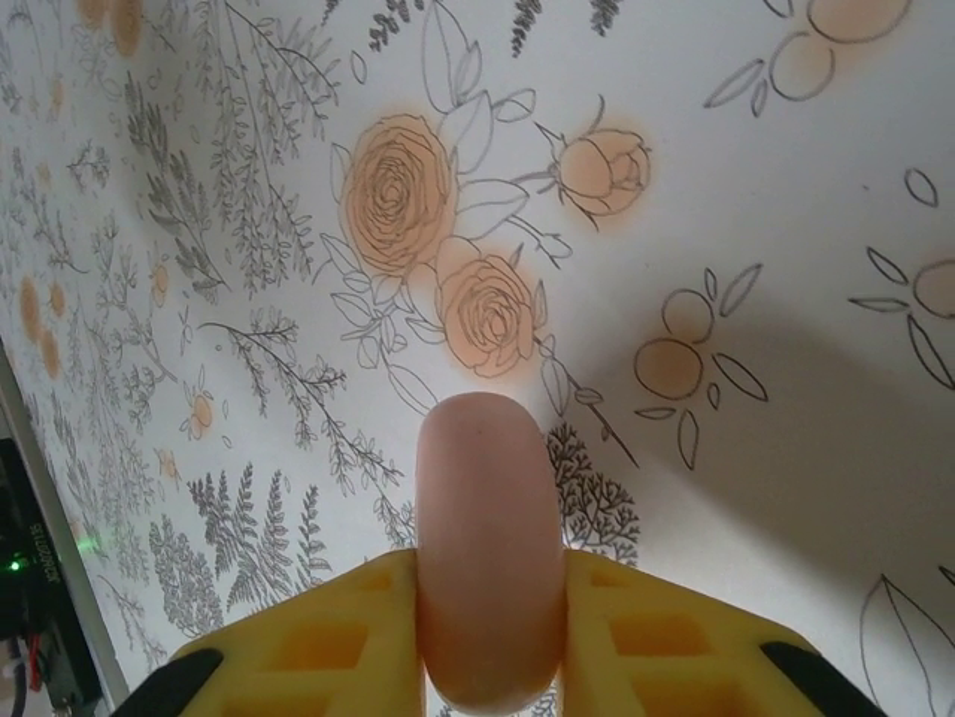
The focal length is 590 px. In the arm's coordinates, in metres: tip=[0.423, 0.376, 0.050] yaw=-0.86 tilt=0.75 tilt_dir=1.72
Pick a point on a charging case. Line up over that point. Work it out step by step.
Charging case: at (490, 553)
Where the gripper would land: (588, 520)
Offset right in the picture ≈ 0.010 m (as if seen from straight overhead; perspective puts the point's pixel left of the landing spot)
Offset up in the picture ≈ 0.011 m (as if seen from straight overhead; perspective puts the point's pixel below the landing spot)
Picture right, in the arm's axes = (cos(yaw), sin(yaw)) = (cos(-0.86), sin(-0.86)) = (0.652, -0.758)
Picture up, in the arm's axes = (-sin(yaw), cos(yaw)) = (0.758, 0.652)
Move = offset right × picture right + offset up × picture up = 0.010 × (0.652, -0.758) + 0.011 × (0.758, 0.652) = (0.015, 0.000) m
New position = tip + move = (0.423, 0.376) + (0.015, 0.000) = (0.438, 0.376) m
Distance to move = √(0.015² + 0.000²) = 0.015 m
Lined up already (within 0.02 m)? 0.015 < 0.02, so yes
